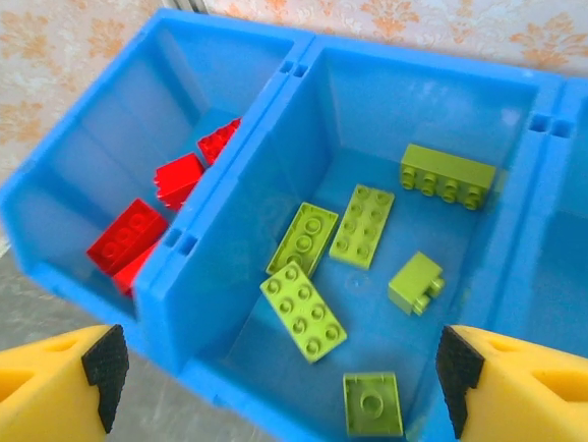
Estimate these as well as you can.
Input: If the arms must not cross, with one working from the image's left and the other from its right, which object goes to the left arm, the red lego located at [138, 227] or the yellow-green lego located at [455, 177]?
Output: The red lego
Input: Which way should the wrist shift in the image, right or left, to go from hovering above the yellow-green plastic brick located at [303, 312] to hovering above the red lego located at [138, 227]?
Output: Left
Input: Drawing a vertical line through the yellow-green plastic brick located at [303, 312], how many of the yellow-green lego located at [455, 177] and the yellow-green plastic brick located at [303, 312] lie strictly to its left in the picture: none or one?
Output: None
